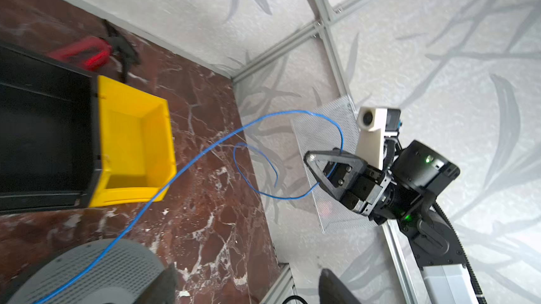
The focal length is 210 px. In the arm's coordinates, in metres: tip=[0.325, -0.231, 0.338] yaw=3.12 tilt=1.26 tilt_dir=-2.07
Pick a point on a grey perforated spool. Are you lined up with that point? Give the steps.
Grey perforated spool: at (114, 283)
Where the gripper would land if lowered straight down: (41, 293)
Offset right in the picture ~ 0.072 m
Offset up in the picture ~ 0.011 m
Picture right, in the arm's axes = (cos(yaw), sin(yaw)) = (cos(3.12), sin(3.12)) = (-1.000, 0.022)
Picture up, in the arm's axes = (-sin(yaw), cos(yaw)) = (-0.022, -1.000)
Move = offset right * picture right + offset up * picture up = 0.072 * (-1.000, 0.022) + 0.011 * (-0.022, -1.000) = (-0.072, -0.009) m
Goal = tip + move = (0.325, -0.231) + (-0.072, -0.009) = (0.253, -0.240) m
Distance to move = sqrt((-0.072)**2 + (-0.009)**2) = 0.073 m
Lined up (within 0.02 m)? 0.073 >= 0.02, so no
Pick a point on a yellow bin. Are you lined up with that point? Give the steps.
Yellow bin: at (137, 149)
Where the gripper would land if lowered straight down: (41, 293)
Offset right in the picture ~ 0.078 m
Offset up in the picture ~ 0.233 m
Picture right, in the arm's axes = (cos(yaw), sin(yaw)) = (cos(3.12), sin(3.12)) = (-1.000, 0.022)
Picture up, in the arm's axes = (-sin(yaw), cos(yaw)) = (-0.022, -1.000)
Move = offset right * picture right + offset up * picture up = 0.078 * (-1.000, 0.022) + 0.233 * (-0.022, -1.000) = (-0.083, -0.231) m
Goal = tip + move = (0.325, -0.231) + (-0.083, -0.231) = (0.242, -0.462) m
Distance to move = sqrt((-0.083)**2 + (-0.231)**2) = 0.245 m
Lined up (within 0.02 m)? 0.245 >= 0.02, so no
